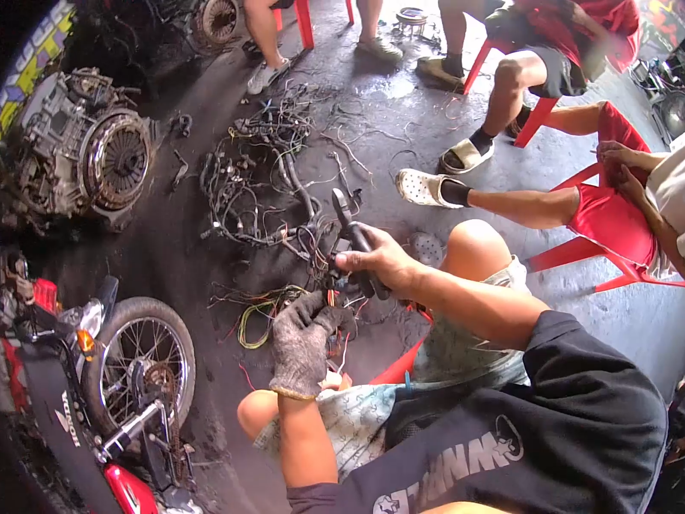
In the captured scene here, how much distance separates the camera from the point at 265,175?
101.0 centimetres

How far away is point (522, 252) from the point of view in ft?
2.86

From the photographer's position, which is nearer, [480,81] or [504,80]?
[504,80]

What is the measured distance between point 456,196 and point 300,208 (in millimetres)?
558

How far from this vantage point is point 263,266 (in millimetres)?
987

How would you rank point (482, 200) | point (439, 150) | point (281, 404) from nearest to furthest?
point (281, 404) < point (482, 200) < point (439, 150)

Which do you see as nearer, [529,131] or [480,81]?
[529,131]

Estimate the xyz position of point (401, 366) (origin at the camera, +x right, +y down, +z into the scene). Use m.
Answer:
(0.120, 0.229, 0.509)

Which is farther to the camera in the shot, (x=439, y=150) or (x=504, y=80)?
(x=439, y=150)

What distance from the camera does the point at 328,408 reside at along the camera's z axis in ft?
1.30

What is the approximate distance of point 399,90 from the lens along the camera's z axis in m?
1.05

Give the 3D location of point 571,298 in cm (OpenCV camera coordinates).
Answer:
(97.1, 17.9, 79.8)

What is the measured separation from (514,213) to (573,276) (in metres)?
0.53

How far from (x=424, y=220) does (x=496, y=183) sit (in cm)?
36.6

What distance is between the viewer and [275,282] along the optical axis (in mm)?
965

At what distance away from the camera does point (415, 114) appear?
3.305 feet

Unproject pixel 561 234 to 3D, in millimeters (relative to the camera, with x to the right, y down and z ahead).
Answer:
(924, -99, 828)

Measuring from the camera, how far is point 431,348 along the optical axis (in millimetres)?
445

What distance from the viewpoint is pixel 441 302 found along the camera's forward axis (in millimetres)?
319

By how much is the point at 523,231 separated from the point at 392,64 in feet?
3.49

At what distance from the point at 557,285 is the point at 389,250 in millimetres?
971

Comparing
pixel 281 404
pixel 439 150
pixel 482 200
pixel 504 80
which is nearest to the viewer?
pixel 281 404

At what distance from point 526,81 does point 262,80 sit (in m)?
1.21
